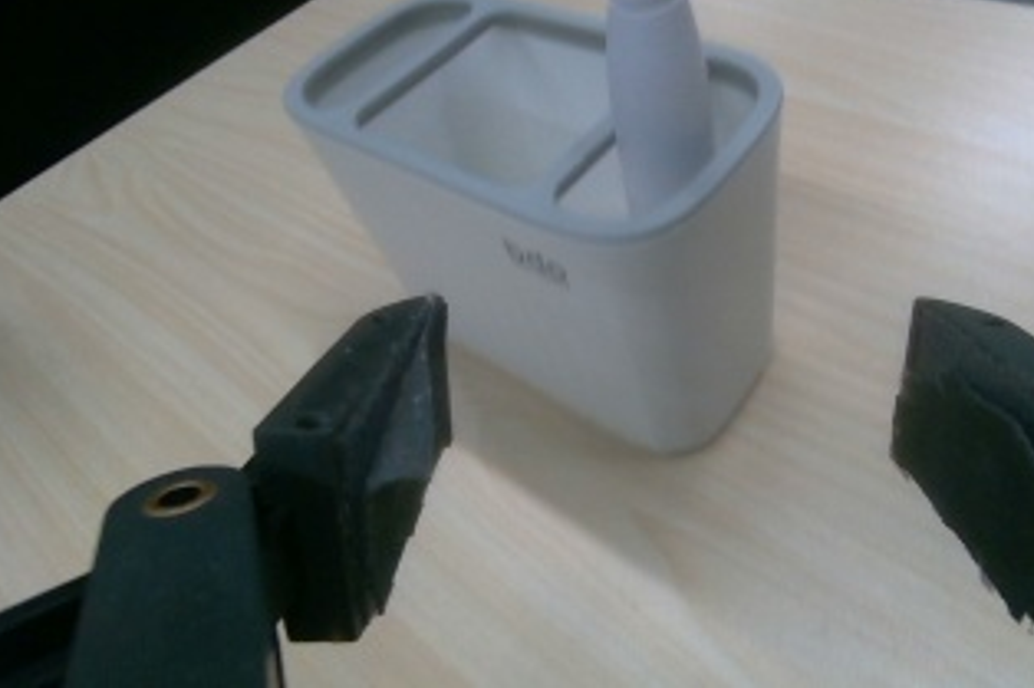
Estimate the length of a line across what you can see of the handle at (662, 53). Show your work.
Actual size: about 2.1 cm
Endpoints: (609, 58), (701, 50)
Size in pixels = sqrt((701 - 609)^2 + (58 - 50)^2) = 92 px
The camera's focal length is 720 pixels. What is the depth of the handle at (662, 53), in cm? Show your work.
Distance = focal length * actual size / size in pixels = 720 * 2.1 / 92 = 16.4 cm
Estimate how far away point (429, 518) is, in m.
0.249
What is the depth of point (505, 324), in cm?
23.6
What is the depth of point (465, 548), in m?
0.239
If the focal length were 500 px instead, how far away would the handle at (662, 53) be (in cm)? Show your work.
Distance = focal length * actual size / size in pixels = 500 * 2.1 / 92 = 11.4 cm
